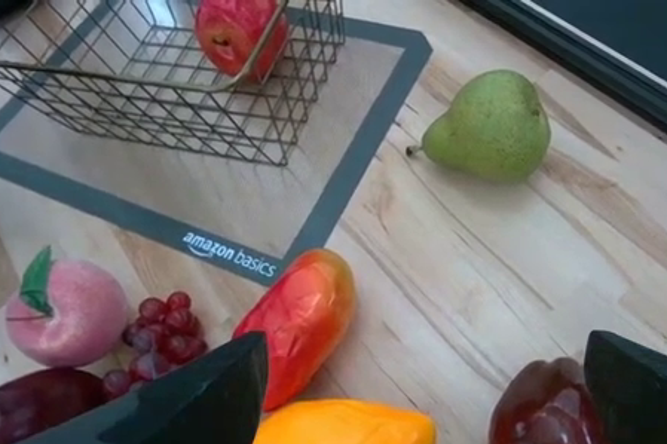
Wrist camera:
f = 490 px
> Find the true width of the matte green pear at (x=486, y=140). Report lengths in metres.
0.077m.
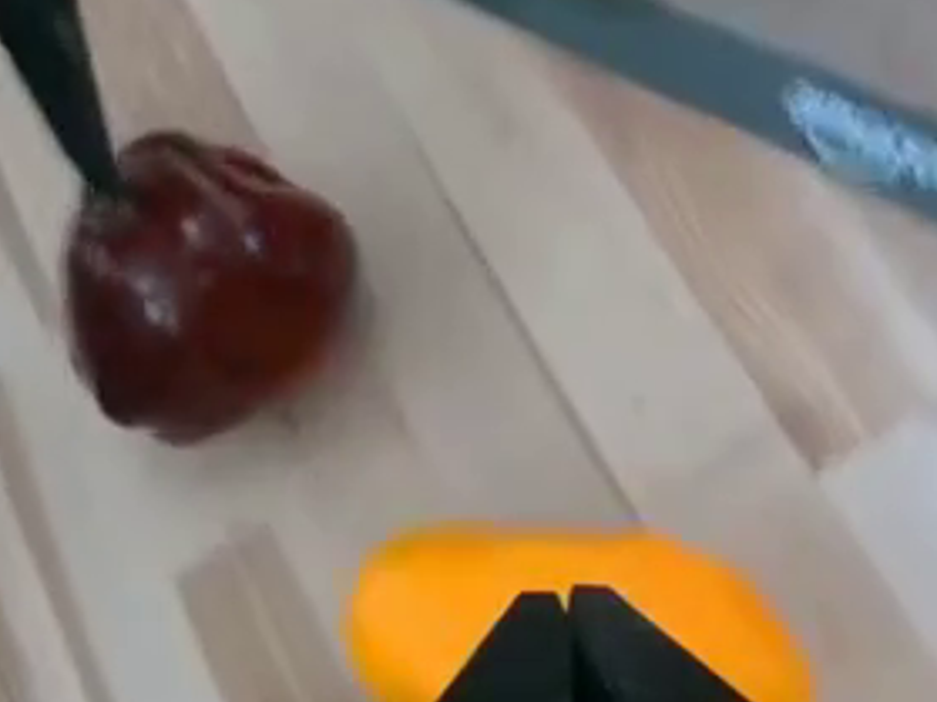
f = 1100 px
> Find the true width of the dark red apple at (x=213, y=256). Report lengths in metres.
0.072m.
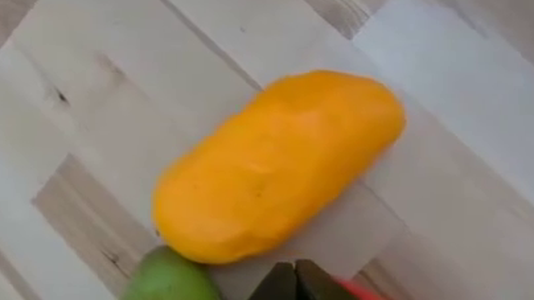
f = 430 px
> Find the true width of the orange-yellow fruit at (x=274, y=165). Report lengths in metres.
0.049m.
